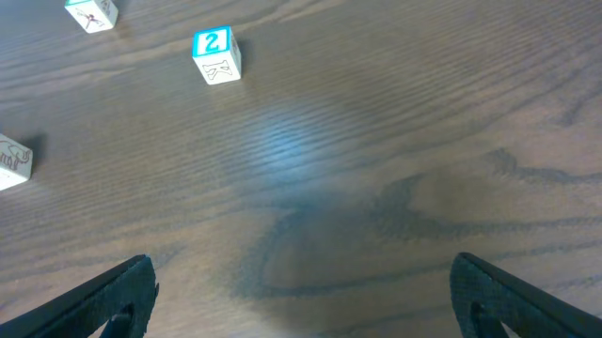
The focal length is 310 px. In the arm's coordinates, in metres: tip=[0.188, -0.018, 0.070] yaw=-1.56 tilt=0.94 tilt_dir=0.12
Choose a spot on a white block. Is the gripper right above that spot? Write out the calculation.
White block: at (15, 154)
Where the gripper would land: (321, 303)
Gap right in the picture ≈ -0.227 m
Gap up in the picture ≈ 0.103 m
Picture right, in the arm's axes = (cos(yaw), sin(yaw)) = (cos(-1.56), sin(-1.56)) = (0.011, -1.000)
Picture up, in the arm's axes = (-sin(yaw), cos(yaw)) = (1.000, 0.011)
Move = gap right * picture right + gap up * picture up = -0.227 * (0.011, -1.000) + 0.103 * (1.000, 0.011) = (0.101, 0.228) m
Goal = tip + move = (0.188, -0.018) + (0.101, 0.228) = (0.289, 0.210) m
Distance to move = sqrt(0.101^2 + 0.228^2) = 0.249 m
Lined up (within 0.02 m)? 0.249 >= 0.02, so no
